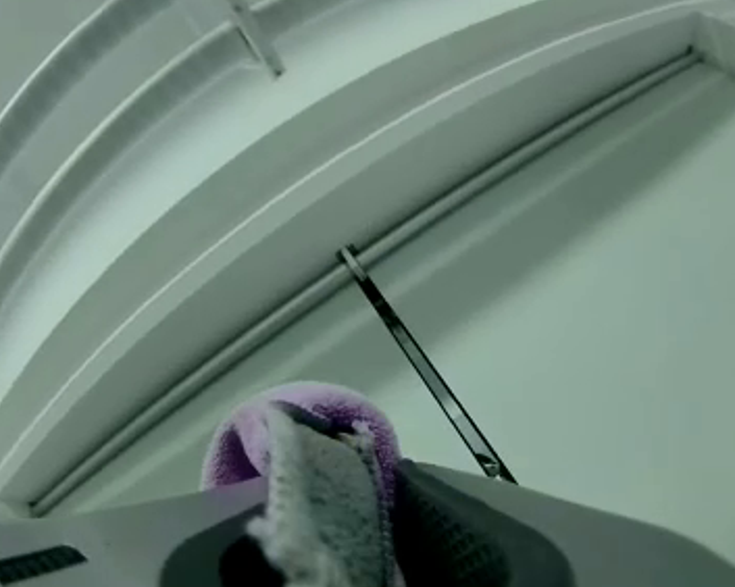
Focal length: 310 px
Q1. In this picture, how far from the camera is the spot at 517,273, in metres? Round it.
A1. 0.68

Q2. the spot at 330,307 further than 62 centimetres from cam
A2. yes

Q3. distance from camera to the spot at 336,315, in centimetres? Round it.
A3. 81

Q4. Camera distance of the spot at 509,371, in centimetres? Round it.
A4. 58

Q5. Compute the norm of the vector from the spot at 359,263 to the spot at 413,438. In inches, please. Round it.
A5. 18

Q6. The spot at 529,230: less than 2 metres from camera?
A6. yes

